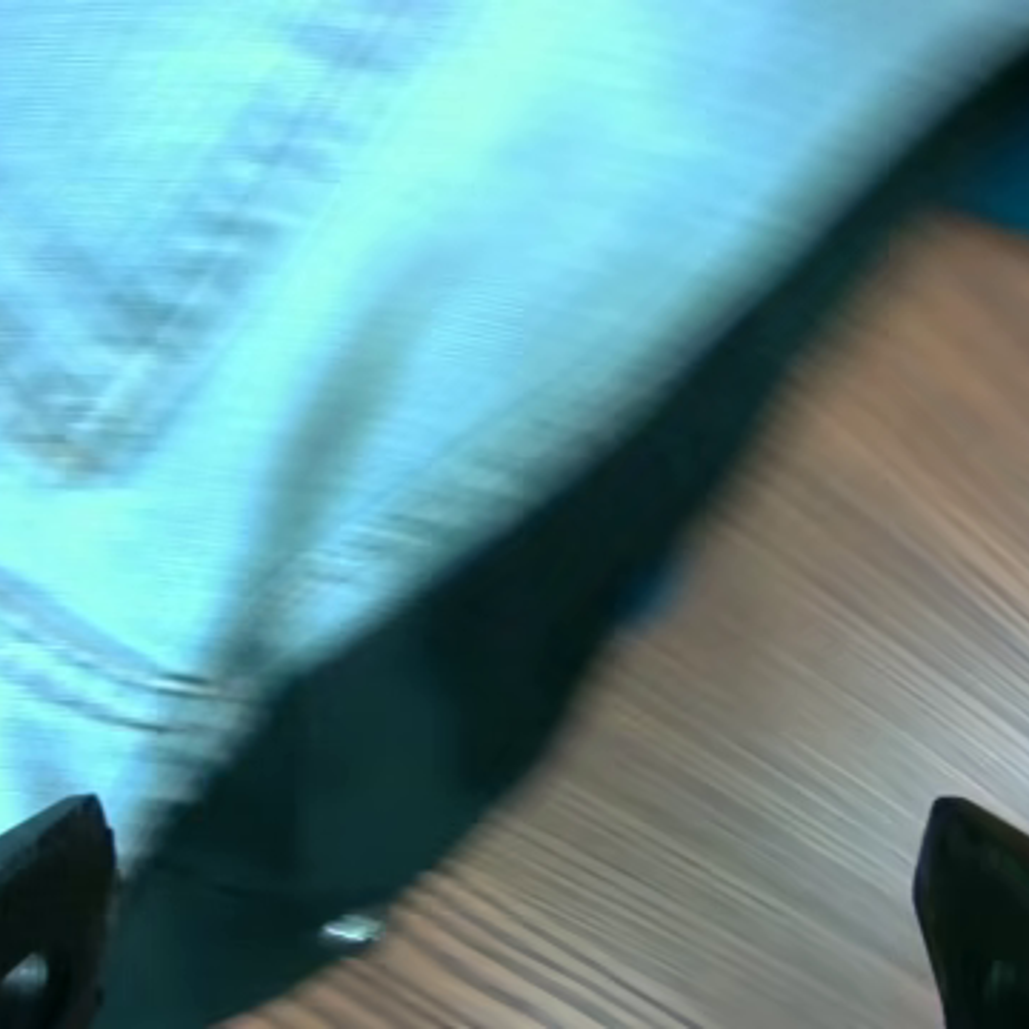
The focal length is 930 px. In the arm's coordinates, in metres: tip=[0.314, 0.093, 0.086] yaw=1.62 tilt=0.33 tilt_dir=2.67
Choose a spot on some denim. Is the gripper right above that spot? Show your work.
Denim: pixel (144, 304)
Going straight down, the gripper lands at: (453, 647)
Gap right in the image: about -0.048 m
Gap up in the image: about 0.058 m
Image right, in the arm's axes = (cos(yaw), sin(yaw)) = (cos(1.62), sin(1.62)) = (-0.049, 0.999)
Image up, in the arm's axes = (-sin(yaw), cos(yaw)) = (-0.999, -0.049)
Move = gap right * image right + gap up * image up = -0.048 * (-0.049, 0.999) + 0.058 * (-0.999, -0.049) = (-0.056, -0.051) m
New position = tip + move = (0.314, 0.093) + (-0.056, -0.051) = (0.258, 0.042) m
Distance to move = sqrt((-0.056)^2 + (-0.051)^2) = 0.076 m
Lined up (within 0.02 m)? 0.076 >= 0.02, so no
